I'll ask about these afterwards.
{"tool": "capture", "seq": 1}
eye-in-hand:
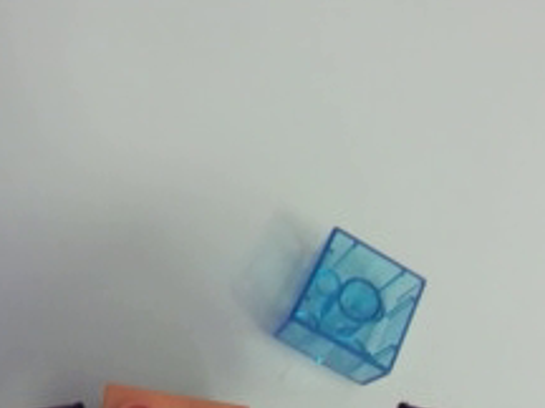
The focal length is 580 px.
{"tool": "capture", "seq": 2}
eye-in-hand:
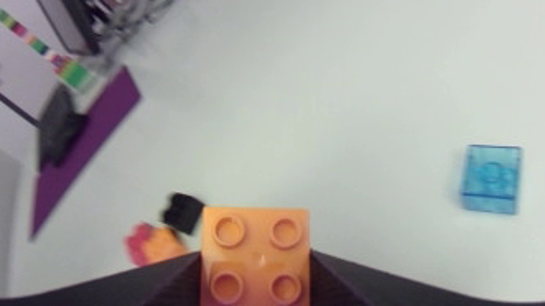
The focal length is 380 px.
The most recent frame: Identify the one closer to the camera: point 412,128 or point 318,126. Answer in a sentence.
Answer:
Point 412,128 is closest.
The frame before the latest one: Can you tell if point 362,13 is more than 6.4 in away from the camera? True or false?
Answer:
true
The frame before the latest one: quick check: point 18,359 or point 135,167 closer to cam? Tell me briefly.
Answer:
Point 18,359, I think.
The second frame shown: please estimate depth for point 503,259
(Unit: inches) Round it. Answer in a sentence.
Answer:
It's 6 in away.
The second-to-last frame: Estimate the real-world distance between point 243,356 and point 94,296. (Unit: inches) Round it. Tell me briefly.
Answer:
2 in
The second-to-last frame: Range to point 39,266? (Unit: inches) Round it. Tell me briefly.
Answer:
About 6 in from the camera.
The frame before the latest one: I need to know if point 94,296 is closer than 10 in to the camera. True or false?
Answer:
true
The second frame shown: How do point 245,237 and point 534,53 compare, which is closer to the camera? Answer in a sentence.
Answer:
Point 245,237 is in front.
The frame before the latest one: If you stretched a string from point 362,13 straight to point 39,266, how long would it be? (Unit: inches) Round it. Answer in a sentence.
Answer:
My estimate is 7 in.
